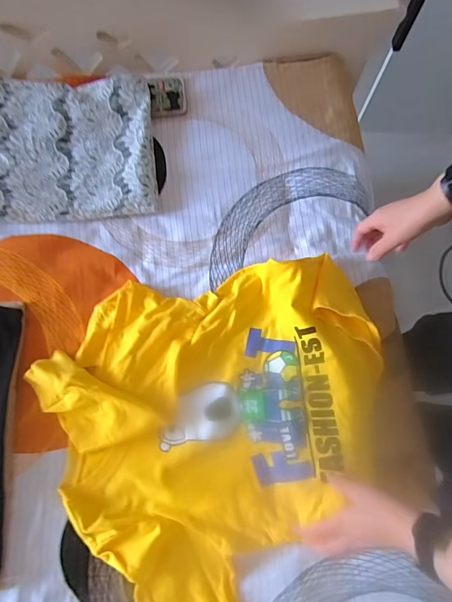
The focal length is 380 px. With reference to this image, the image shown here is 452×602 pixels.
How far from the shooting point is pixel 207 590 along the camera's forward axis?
501 mm

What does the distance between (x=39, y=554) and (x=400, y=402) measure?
1.804 ft

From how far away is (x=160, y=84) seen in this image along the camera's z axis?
0.694m

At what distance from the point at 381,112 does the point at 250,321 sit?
73.9 cm

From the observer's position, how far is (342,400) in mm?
527

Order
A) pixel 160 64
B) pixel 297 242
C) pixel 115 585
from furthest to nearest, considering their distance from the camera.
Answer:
pixel 160 64
pixel 297 242
pixel 115 585

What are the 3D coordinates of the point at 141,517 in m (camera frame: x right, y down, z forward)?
(-0.120, 0.306, 0.525)

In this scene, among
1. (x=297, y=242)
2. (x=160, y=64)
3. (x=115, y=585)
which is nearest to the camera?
(x=115, y=585)

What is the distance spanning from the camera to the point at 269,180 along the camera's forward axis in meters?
0.675

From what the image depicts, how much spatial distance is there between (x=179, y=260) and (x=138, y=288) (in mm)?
87

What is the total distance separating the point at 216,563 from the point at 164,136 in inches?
26.77

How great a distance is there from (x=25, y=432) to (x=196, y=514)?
0.910 ft

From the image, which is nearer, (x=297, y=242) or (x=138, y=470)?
(x=138, y=470)

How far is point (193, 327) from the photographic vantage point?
592mm

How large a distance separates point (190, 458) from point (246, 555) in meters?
0.144

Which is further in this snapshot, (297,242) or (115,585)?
(297,242)

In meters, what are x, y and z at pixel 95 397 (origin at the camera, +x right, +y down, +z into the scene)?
(-0.189, 0.139, 0.538)

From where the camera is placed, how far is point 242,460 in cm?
55.6

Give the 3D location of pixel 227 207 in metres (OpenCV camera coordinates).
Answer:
(0.001, -0.160, 0.661)

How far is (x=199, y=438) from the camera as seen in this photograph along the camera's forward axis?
0.560m

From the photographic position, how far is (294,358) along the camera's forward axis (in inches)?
22.60

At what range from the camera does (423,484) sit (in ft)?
1.814

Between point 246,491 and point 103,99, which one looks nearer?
point 246,491
